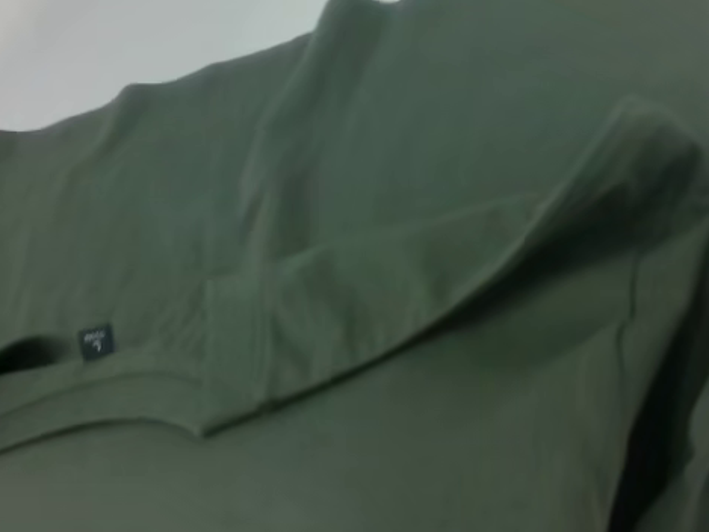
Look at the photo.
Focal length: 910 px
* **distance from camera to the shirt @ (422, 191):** 0.378 metres
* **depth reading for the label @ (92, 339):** 0.421 metres
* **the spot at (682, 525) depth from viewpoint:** 0.229 metres
